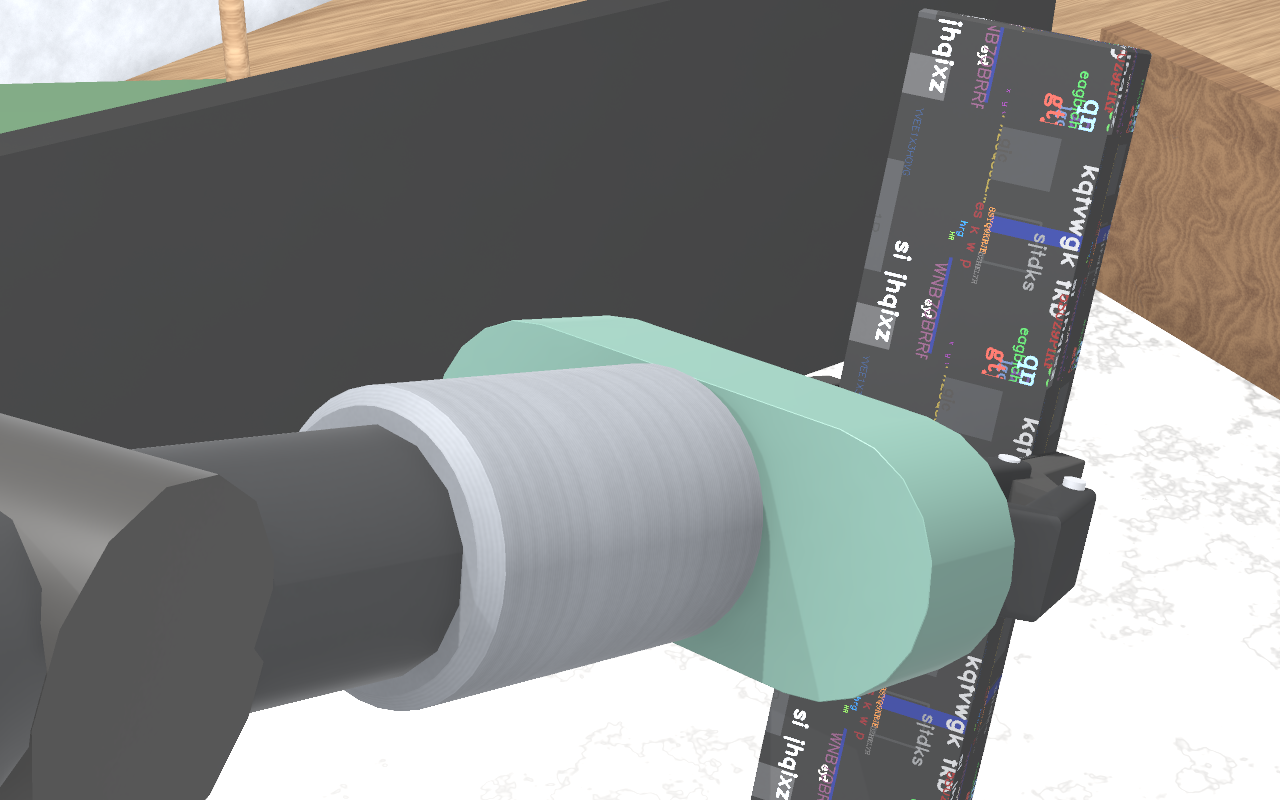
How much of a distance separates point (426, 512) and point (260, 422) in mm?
651

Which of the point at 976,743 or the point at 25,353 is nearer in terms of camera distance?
the point at 976,743

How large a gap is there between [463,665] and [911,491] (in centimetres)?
8.4

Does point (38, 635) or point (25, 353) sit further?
point (25, 353)

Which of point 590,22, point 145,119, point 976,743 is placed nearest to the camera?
point 976,743

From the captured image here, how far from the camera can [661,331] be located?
0.400m

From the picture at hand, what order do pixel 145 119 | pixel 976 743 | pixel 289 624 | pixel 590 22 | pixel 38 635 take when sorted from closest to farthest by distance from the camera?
pixel 38 635 → pixel 289 624 → pixel 976 743 → pixel 145 119 → pixel 590 22

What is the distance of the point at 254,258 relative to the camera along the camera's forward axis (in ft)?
2.901

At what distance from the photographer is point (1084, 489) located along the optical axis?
15.57 inches

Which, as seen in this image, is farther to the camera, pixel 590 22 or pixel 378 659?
pixel 590 22

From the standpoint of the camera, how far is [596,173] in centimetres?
97.2

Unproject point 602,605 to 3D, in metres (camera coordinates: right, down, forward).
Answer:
(-0.006, 0.033, 0.320)

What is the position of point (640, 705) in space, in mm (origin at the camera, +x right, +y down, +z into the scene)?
(0, 125, 814)

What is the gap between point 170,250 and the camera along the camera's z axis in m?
0.858

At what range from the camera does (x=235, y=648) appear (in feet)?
0.864

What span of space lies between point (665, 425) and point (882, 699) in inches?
5.34

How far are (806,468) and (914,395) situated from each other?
9.2 cm

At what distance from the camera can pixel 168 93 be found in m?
2.255

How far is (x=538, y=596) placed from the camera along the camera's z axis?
1.001 ft

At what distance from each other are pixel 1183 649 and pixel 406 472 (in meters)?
0.624

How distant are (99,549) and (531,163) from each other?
73.0cm

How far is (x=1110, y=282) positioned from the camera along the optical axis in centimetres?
109.9

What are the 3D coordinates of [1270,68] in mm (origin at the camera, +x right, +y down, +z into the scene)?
(1122, -590, 3534)
